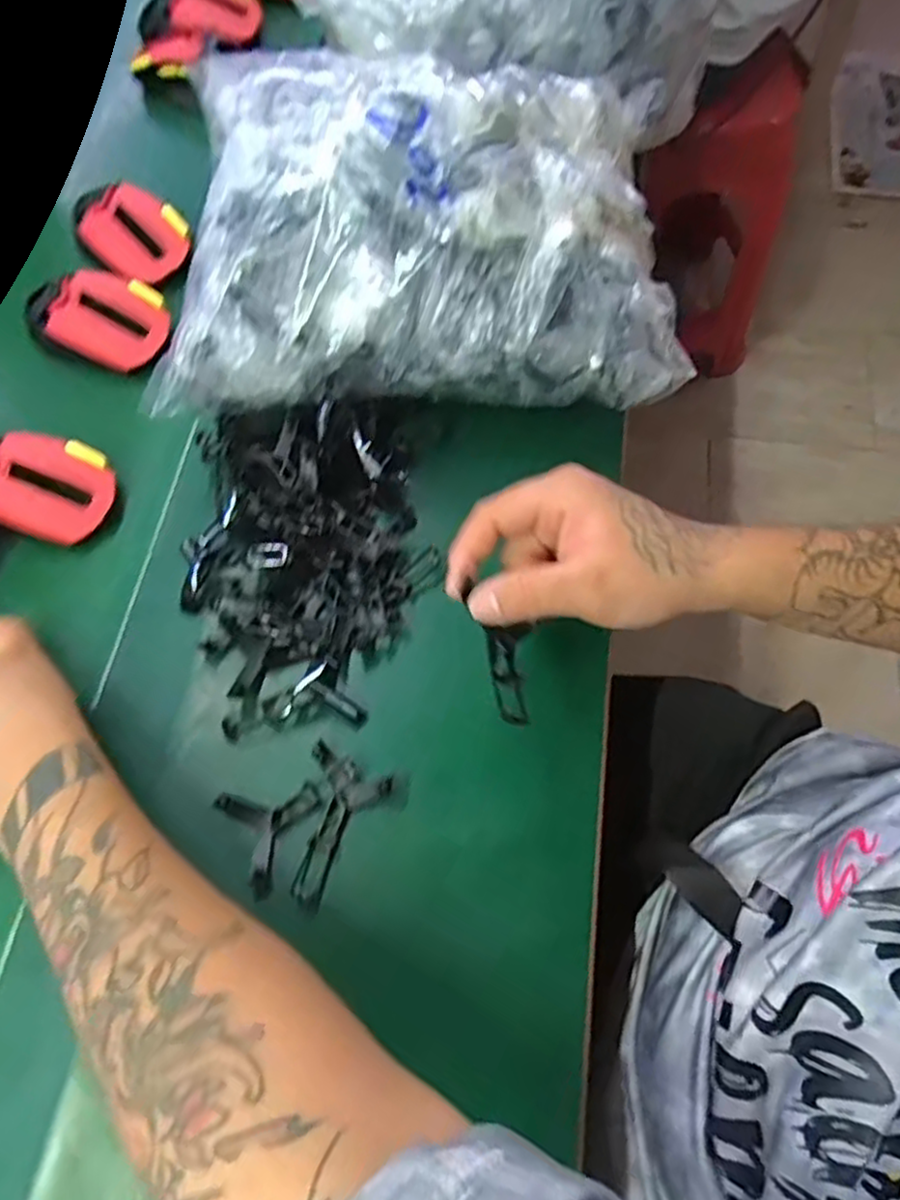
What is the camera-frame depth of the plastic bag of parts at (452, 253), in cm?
45.5
